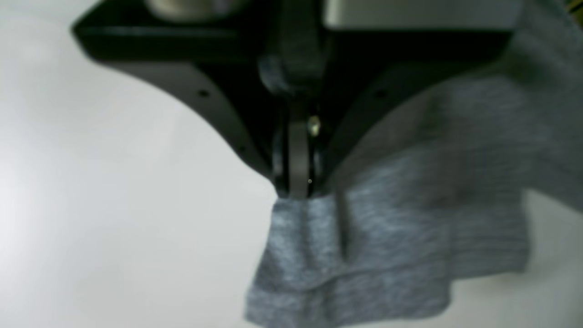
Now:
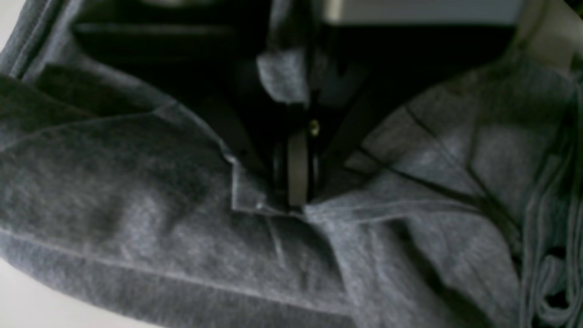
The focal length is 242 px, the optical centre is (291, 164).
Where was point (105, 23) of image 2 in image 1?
on the gripper
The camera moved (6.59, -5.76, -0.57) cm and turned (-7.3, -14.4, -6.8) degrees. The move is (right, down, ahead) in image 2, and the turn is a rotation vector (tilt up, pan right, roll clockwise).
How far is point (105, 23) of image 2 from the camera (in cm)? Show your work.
Same point in image 1: it moves with the camera, so can't triangulate
Estimated depth: about 3.7 cm
